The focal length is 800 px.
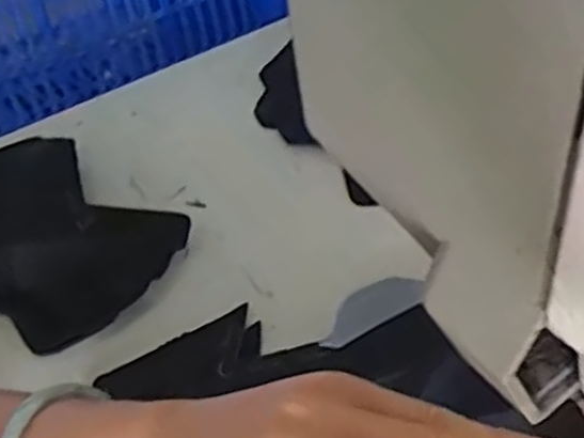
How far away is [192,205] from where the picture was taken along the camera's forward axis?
60.3cm

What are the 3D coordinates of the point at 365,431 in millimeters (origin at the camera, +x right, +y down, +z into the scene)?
(20, 59, 222)

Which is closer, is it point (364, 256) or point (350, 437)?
point (350, 437)

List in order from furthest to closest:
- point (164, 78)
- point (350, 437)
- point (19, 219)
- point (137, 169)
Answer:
point (164, 78) > point (137, 169) > point (19, 219) > point (350, 437)

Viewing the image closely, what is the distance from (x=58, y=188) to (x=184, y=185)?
9.5cm

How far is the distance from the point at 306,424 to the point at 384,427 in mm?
22

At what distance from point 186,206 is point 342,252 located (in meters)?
0.124

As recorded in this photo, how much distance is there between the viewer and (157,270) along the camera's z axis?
53.7 centimetres

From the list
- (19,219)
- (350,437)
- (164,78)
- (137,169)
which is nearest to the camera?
(350,437)

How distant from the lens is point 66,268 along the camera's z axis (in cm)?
53.6

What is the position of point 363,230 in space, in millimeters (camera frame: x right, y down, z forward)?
(53, 8, 592)

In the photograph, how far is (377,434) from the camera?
22.1cm

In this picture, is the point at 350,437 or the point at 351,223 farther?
the point at 351,223

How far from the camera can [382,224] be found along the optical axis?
59.1cm

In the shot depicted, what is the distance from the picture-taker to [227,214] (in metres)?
0.616

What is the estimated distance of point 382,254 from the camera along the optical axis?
1.896 feet

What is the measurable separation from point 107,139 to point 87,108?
4.6 cm

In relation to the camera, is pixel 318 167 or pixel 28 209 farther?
pixel 318 167

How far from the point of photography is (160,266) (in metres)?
0.541

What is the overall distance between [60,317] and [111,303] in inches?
1.31

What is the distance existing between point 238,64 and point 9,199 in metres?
0.248

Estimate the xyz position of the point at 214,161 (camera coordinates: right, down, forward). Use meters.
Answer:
(-0.063, -0.046, 0.642)

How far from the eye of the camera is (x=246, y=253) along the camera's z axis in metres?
0.601
